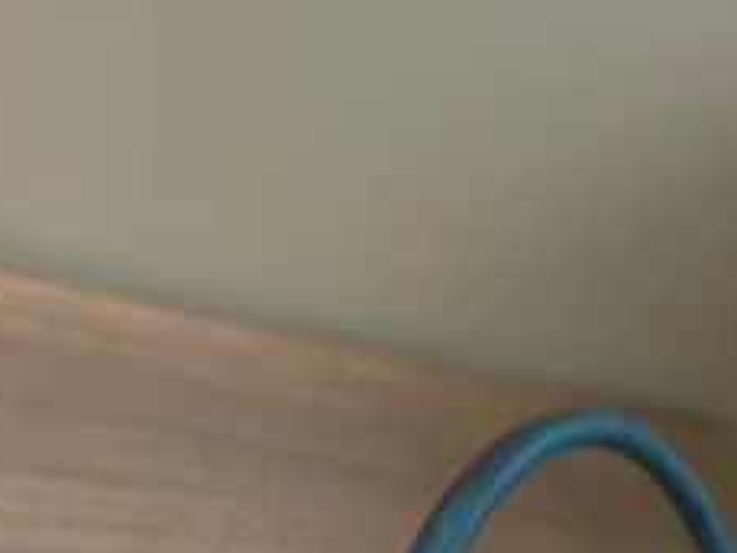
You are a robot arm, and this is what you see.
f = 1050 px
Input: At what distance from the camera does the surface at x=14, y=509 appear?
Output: It's about 0.513 m away.
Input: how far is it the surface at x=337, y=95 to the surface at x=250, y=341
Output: Close to 0.183 m.
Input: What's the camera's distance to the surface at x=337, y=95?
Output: It's about 0.606 m away.
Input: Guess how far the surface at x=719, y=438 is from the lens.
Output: I'd estimate 0.978 m.
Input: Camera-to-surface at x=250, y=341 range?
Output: Close to 0.697 m.
